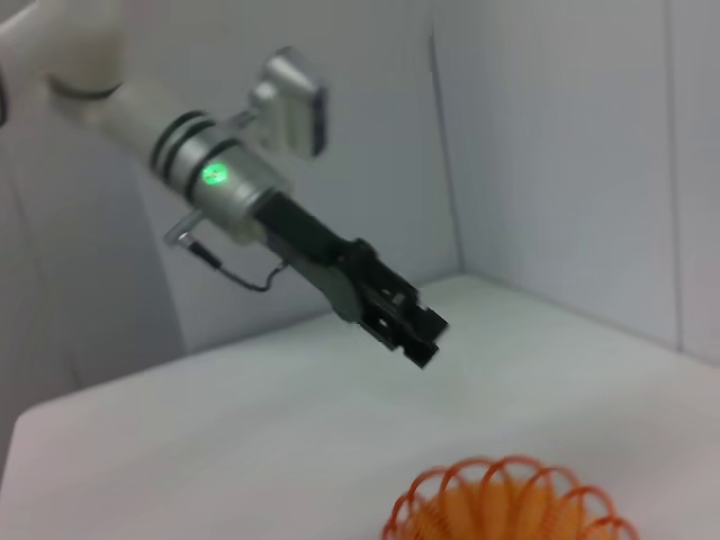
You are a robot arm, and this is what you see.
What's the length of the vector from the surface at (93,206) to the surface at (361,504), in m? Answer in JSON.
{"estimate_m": 0.824}

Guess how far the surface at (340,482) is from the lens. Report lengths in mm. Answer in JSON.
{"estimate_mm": 535}

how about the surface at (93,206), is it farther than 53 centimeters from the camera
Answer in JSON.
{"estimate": true}

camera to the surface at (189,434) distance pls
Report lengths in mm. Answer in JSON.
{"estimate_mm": 672}

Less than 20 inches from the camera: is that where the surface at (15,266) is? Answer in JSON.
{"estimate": false}

